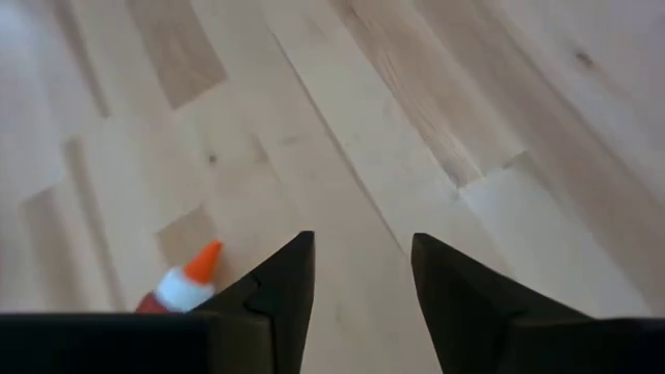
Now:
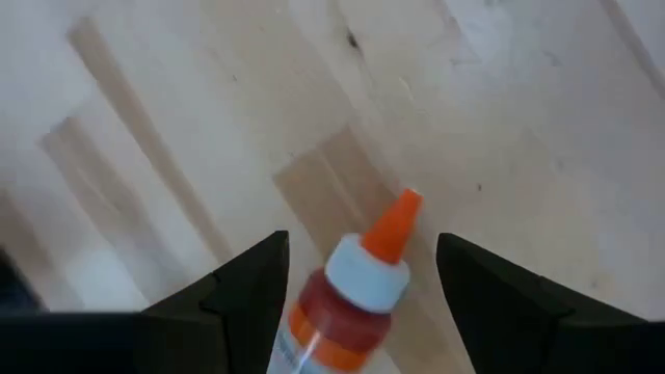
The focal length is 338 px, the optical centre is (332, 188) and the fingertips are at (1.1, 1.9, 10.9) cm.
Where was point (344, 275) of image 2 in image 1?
[170, 293]
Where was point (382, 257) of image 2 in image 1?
[198, 280]
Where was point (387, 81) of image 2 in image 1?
[226, 181]
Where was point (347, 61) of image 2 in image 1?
[207, 170]
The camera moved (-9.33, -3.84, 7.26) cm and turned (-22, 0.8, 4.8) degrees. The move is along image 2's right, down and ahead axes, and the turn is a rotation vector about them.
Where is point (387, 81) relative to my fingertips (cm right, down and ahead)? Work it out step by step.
Same point in image 1: (226, 181)
Lens distortion: small
With the camera's turn undone = (226, 181) rotated by (22, -0.8, -4.8) degrees = (206, 53)
Parallax in x = 206 - 387 = -181 px
Pixels from centre = 206 - 332 = -126 px
Depth = (focal length × move right - pixels from centre × move ahead) / parallax = (338 × (-9.33) - (-126) × 7.26) / (-181) = (-3153.54 - (-914.76)) / (-181) = -2238.78 / (-181) = 12.4 cm
Right of the camera = (x - centre x) × depth / focal length = (387 - 332) × 12.4 / 338 = 2.0 cm
Down from the camera = (y - centre y) × depth / focal length = (81 - 188) × 12.4 / 338 = -3.9 cm
Offset = (right, down, depth) - fingertips = (2.0, -3.9, 12.4) - (1.1, 1.9, 10.9) = (0.9, -5.8, 1.5) cm
Between the fingers? no
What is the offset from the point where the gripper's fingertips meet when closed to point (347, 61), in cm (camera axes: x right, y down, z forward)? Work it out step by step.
Same point in image 1: (207, 170)
Lens distortion: small
With the camera's turn undone = (207, 170) rotated by (22, -0.8, -4.8) degrees = (182, 42)
Parallax in x = 182 - 347 = -165 px
Pixels from centre = 182 - 332 = -150 px
Depth = (focal length × move right - pixels from centre × move ahead) / parallax = (338 × (-9.33) - (-150) × 7.26) / (-165) = (-3153.54 - (-1089)) / (-165) = -2064.54 / (-165) = 12.5 cm
Right of the camera = (x - centre x) × depth / focal length = (347 - 332) × 12.5 / 338 = 0.6 cm
Down from the camera = (y - centre y) × depth / focal length = (61 - 188) × 12.5 / 338 = -4.7 cm
Offset = (right, down, depth) - fingertips = (0.6, -4.7, 12.5) - (1.1, 1.9, 10.9) = (-0.5, -6.6, 1.6) cm
Between the fingers? no
